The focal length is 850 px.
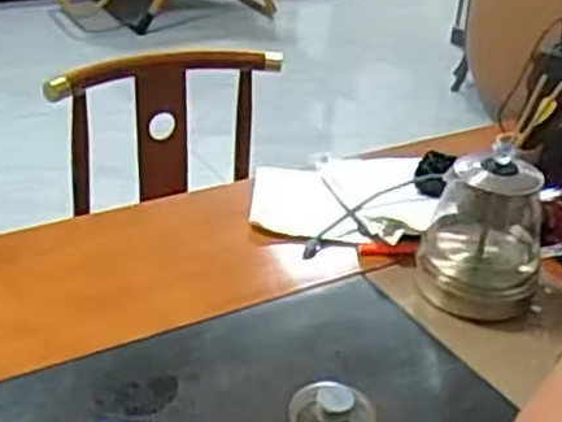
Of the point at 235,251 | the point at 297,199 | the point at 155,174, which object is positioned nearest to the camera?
the point at 235,251

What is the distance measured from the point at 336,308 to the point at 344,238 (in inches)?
5.66

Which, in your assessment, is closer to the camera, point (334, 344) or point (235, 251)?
point (334, 344)

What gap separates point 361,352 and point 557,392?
1.671ft

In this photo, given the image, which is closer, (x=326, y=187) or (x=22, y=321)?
(x=22, y=321)

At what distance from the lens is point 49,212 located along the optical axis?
2552 mm

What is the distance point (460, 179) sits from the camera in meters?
0.91

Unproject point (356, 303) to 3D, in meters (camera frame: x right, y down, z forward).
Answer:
(0.081, 0.100, 0.931)

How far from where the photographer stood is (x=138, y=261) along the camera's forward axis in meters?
0.94

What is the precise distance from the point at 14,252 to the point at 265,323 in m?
0.29

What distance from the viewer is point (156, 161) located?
1.52 meters

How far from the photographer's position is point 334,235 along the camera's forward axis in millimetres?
1041

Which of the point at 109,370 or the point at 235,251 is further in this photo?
the point at 235,251

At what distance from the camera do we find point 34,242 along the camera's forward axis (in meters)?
0.96

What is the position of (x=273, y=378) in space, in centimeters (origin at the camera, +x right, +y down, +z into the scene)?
(-0.8, 16.1, 82.0)

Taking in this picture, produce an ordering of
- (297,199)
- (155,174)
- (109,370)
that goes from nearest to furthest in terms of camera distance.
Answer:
(109,370) < (297,199) < (155,174)

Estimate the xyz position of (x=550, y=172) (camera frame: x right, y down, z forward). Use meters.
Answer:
(0.322, -0.047, 1.039)

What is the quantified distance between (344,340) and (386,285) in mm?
112

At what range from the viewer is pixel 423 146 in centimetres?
126.2

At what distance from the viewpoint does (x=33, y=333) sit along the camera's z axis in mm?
861

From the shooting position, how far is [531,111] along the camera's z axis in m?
1.06

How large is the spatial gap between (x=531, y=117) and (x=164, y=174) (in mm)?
711

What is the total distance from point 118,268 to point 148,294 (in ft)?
0.16
